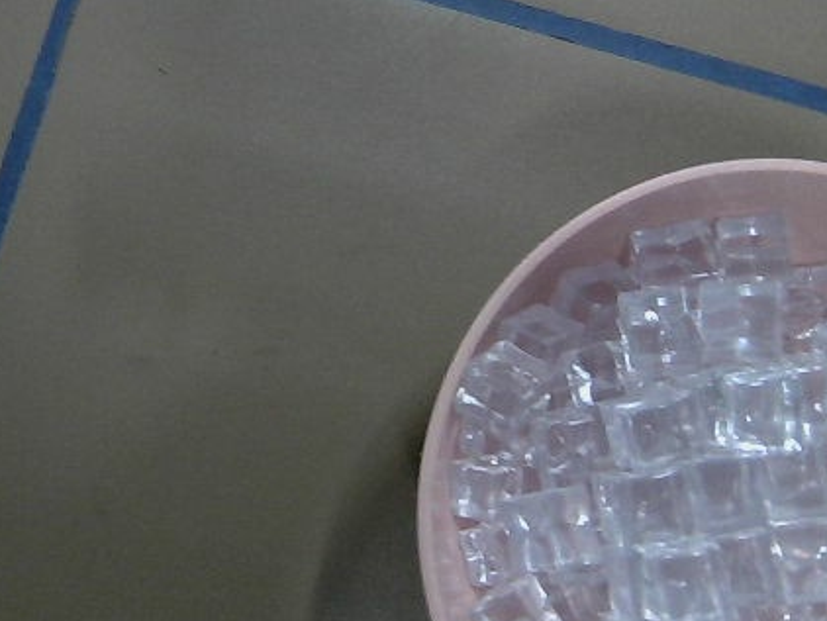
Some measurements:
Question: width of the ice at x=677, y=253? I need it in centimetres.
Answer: Around 2.6 centimetres, I'd say.

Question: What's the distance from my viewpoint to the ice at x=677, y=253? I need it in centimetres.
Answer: The ice at x=677, y=253 sits about 29.5 centimetres away.

